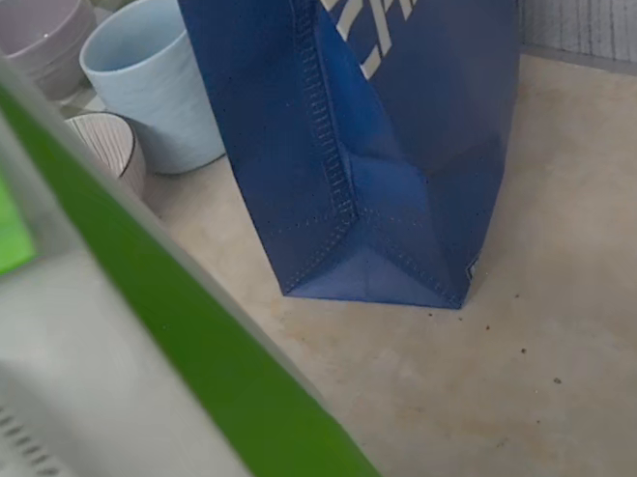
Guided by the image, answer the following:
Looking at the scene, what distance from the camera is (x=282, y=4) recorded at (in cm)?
26.5

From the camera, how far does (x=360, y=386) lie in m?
0.337

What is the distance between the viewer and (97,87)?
0.452 metres

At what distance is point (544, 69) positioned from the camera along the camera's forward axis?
0.426 m

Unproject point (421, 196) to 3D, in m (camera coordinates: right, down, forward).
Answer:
(0.049, -0.017, 0.294)

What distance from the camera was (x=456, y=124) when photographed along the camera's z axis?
294 mm

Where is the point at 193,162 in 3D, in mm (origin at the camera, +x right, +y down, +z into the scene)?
(-84, -49, 478)

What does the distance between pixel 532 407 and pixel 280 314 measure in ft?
0.503

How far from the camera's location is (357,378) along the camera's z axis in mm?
340

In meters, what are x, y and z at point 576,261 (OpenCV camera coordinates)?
(0.140, 0.012, 0.334)

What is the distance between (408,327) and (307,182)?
0.091 metres

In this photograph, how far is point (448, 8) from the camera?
280 millimetres

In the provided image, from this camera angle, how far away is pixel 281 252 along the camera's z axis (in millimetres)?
353

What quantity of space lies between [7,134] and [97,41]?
427 millimetres

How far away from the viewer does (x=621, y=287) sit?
315mm
